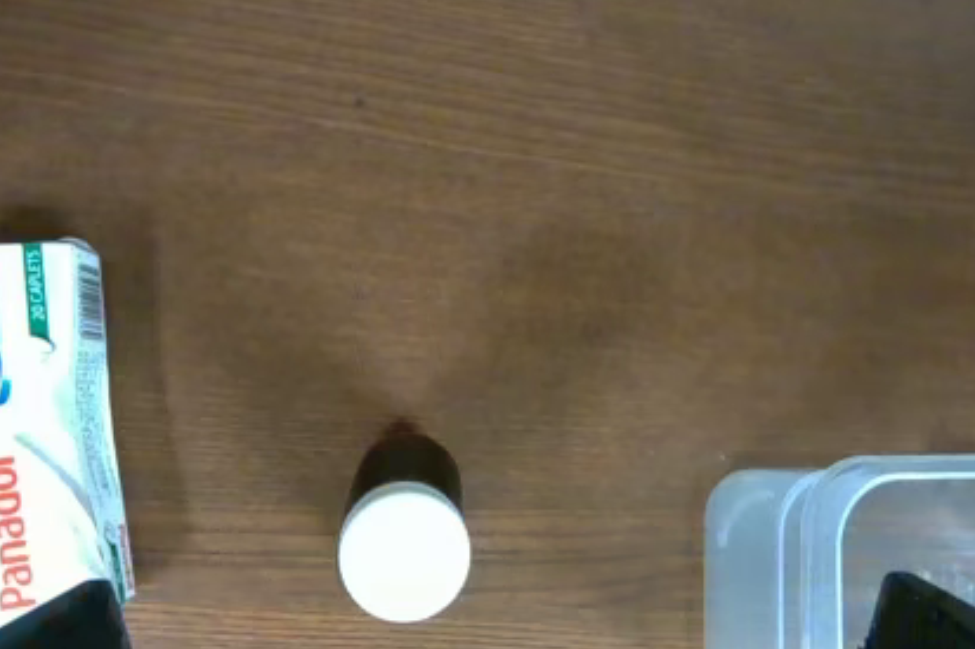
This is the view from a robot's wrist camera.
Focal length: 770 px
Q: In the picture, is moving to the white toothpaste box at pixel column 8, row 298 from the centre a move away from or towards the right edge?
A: away from
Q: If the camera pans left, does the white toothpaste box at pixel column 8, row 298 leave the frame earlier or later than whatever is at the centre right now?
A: later
